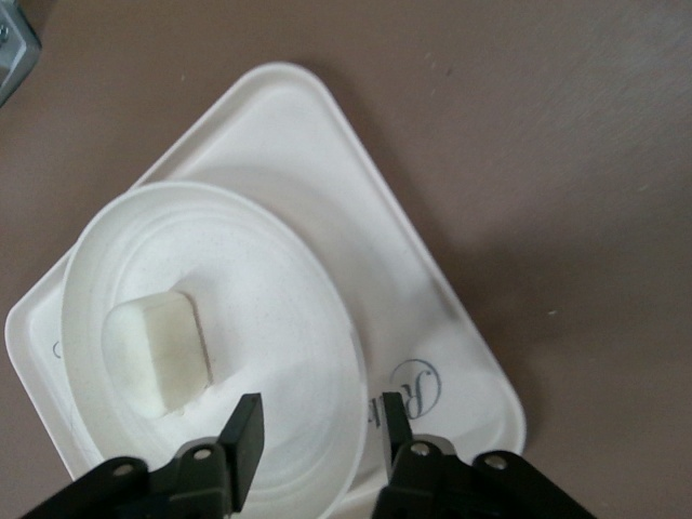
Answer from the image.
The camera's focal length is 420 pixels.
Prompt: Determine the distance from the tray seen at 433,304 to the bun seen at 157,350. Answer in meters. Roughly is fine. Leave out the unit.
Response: 0.14

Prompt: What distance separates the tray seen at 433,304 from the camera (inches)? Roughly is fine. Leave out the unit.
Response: 8

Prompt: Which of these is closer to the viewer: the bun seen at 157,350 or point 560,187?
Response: point 560,187

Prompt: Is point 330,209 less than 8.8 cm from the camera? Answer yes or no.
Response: no

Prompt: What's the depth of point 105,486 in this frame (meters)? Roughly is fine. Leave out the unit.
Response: 0.10

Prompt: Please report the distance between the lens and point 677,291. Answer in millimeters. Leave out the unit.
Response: 159

